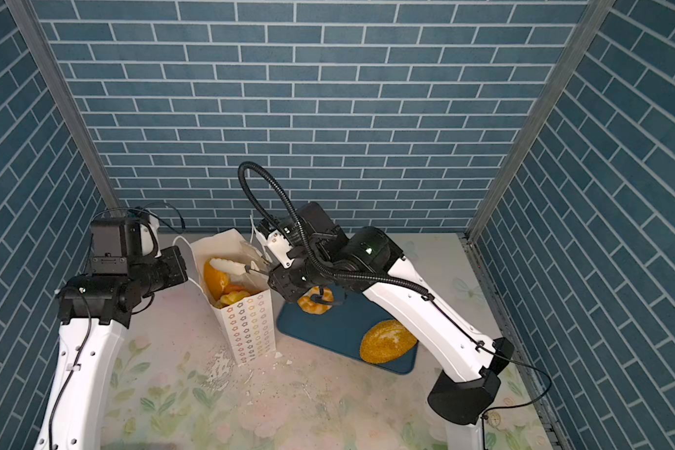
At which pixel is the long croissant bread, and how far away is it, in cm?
(233, 296), 81.3 cm
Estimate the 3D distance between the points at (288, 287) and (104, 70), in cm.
72.2
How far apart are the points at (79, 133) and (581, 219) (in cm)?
126.3
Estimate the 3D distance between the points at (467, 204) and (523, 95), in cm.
35.9
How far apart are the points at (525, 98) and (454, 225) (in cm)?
44.2
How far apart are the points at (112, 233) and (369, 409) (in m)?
0.694
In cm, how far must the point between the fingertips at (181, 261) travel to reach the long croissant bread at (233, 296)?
14.9
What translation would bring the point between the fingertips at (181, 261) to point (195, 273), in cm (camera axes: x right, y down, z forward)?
1.0, 2.5, 6.8
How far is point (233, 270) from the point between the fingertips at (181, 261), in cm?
10.6
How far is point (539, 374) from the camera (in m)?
0.964
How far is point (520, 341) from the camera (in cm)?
103.9
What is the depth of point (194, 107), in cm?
94.6
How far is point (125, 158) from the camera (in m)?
1.053
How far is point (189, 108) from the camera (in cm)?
94.6
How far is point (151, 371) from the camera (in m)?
0.931
